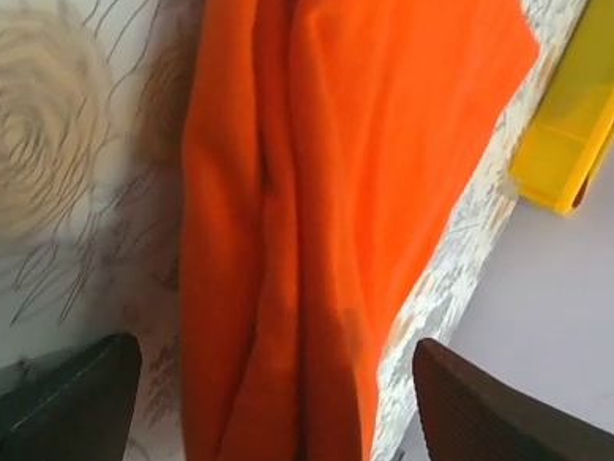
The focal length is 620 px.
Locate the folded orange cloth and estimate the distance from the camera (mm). 319,207, 119 millimetres
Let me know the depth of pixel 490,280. About 794 millimetres.
